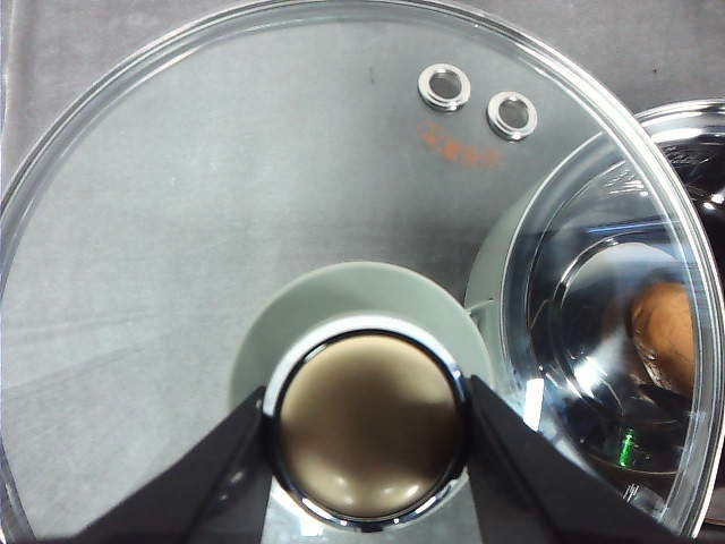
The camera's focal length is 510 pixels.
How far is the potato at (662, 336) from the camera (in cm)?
32.1
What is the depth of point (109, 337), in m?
0.425
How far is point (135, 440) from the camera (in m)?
0.408
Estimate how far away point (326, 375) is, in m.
0.106
